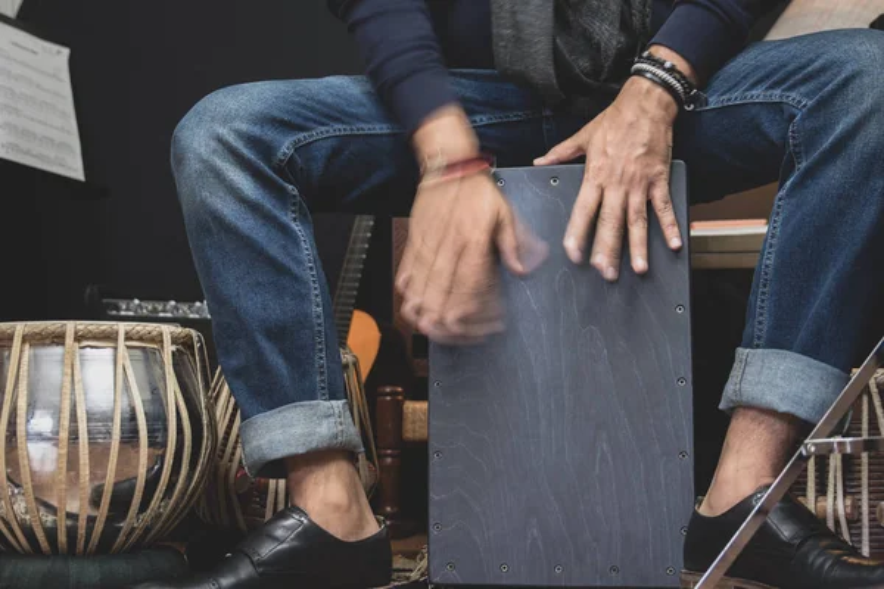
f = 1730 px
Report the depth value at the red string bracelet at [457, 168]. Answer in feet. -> The distance from the camera to the red string bracelet at [457, 168] is 5.9 ft.
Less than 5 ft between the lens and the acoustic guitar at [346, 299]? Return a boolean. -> False
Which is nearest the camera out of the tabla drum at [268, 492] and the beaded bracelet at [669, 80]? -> Out of the tabla drum at [268, 492] and the beaded bracelet at [669, 80], closest to the camera is the beaded bracelet.
